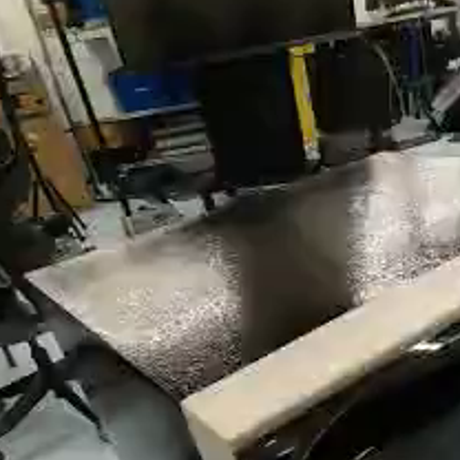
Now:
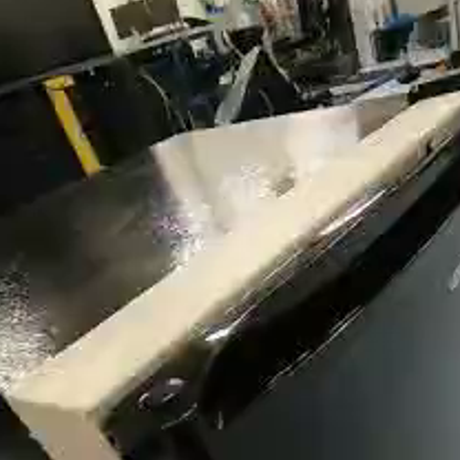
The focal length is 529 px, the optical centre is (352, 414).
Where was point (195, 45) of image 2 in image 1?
[435, 25]
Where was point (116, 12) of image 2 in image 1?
out of view
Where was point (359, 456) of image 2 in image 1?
out of view
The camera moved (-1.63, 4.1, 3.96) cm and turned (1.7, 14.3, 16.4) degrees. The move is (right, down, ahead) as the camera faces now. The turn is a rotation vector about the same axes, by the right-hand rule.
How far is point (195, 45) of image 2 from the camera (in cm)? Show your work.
Same point in image 1: (435, 25)
Lens distortion: small
With the camera's turn undone = (435, 25) rotated by (-1.7, -14.3, -16.4) degrees = (193, 53)
Disparity in y = 53 - 45 = 8 px, too small to triangulate
Depth ≈ 563.8 cm
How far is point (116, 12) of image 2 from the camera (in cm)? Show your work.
Same point in image 1: out of view, so can't triangulate
Depth ≈ 560.8 cm
